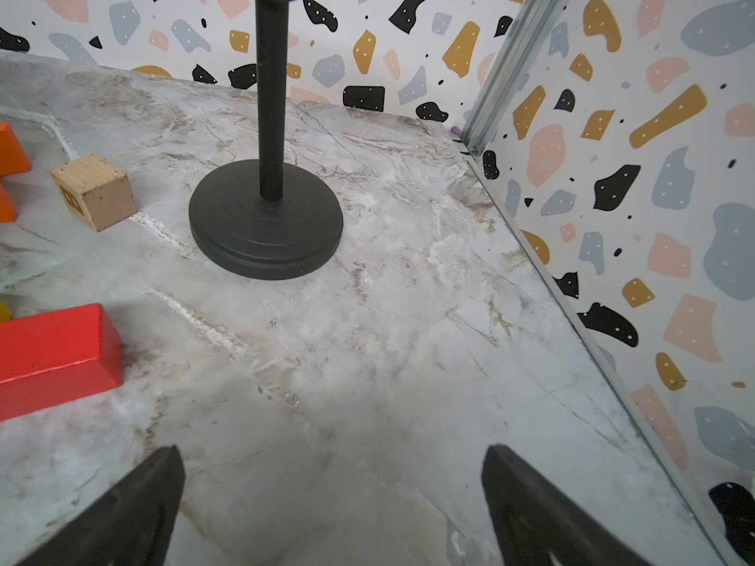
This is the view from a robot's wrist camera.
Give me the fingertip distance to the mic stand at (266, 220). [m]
0.154 meters
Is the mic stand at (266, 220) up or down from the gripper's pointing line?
up
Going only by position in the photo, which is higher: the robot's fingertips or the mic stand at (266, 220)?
the mic stand at (266, 220)
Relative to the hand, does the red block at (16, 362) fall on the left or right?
left
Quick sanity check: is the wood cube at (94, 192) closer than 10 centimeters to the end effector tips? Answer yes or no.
no
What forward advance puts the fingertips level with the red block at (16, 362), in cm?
3.4 centimeters
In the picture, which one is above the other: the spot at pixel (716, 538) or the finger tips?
the finger tips
